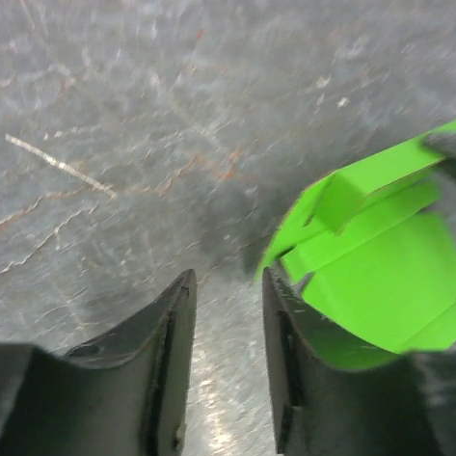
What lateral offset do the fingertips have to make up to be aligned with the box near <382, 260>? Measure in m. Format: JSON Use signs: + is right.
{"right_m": 0.118}
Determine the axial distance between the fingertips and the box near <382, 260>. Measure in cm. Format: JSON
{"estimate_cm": 9.0}
